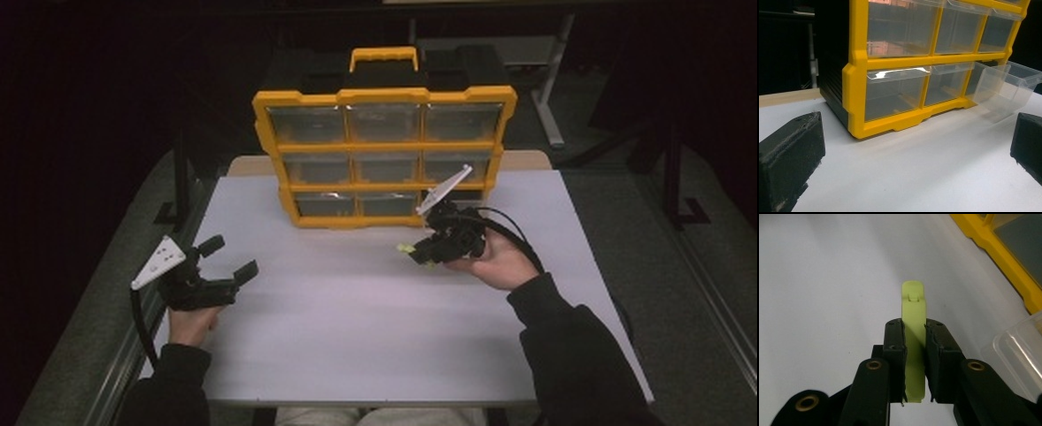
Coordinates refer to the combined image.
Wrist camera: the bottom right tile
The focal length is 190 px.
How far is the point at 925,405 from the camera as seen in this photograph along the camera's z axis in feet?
0.650

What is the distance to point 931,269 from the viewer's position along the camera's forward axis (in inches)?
9.87

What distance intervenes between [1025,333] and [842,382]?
0.209 m

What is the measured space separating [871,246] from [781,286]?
0.135m

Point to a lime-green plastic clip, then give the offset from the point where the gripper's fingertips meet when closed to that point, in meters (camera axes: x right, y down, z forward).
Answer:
(913, 329), offset (0.001, -0.002, -0.024)

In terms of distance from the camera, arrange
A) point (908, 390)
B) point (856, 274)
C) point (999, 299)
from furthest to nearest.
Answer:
1. point (856, 274)
2. point (999, 299)
3. point (908, 390)

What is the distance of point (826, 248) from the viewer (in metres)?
0.274

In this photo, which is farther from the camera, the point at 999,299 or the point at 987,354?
the point at 999,299

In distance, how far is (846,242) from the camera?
27.4cm

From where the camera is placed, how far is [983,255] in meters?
0.252

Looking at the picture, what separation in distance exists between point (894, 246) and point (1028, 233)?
0.154 metres

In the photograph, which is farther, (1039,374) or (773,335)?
(773,335)

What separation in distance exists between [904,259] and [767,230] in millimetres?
226

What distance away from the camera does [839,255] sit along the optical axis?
26.8 cm

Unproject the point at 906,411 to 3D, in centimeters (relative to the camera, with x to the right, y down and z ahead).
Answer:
(0.6, 9.4, 19.7)

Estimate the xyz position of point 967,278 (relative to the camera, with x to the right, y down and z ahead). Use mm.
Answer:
(83, -53, 243)

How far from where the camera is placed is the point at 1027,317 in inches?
8.71

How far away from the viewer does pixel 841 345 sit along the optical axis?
225 mm
